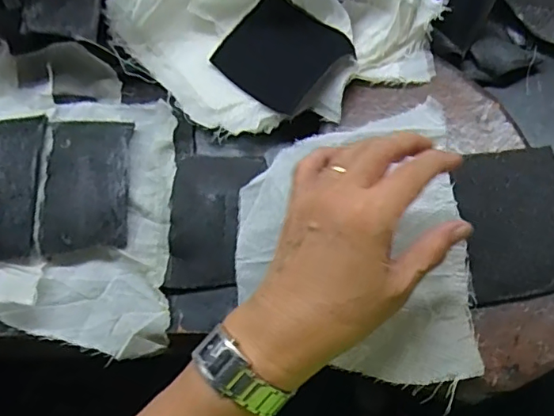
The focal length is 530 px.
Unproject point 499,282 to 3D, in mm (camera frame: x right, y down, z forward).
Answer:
(149, 49, 328)

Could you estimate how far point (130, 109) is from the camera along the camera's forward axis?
0.458 metres

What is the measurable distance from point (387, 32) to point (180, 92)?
169mm

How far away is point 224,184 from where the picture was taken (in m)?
0.410

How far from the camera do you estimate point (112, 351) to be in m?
0.391

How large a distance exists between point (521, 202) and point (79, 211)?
31.6 cm

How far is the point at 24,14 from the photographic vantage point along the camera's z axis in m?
0.440

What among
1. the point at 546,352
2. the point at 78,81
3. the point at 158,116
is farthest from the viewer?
the point at 78,81

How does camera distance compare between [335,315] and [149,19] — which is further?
[149,19]

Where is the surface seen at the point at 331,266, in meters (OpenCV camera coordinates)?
(0.028, 0.030, 0.264)

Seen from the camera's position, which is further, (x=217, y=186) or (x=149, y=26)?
(x=149, y=26)

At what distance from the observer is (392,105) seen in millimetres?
403

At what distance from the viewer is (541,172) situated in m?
0.347

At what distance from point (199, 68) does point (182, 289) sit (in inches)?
7.05

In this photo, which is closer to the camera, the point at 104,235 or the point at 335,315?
the point at 335,315

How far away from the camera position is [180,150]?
43.7cm

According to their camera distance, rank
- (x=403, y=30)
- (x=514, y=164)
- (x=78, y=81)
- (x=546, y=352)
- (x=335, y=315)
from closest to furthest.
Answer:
(x=335, y=315) → (x=546, y=352) → (x=514, y=164) → (x=403, y=30) → (x=78, y=81)

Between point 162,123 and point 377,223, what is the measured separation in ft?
0.785

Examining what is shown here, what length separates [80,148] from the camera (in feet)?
1.437

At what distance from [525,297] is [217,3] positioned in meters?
0.329

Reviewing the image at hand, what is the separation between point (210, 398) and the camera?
0.269m

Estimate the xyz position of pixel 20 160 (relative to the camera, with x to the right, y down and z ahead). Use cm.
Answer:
(-18.4, -3.3, 43.5)

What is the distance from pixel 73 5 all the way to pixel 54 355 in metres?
0.495
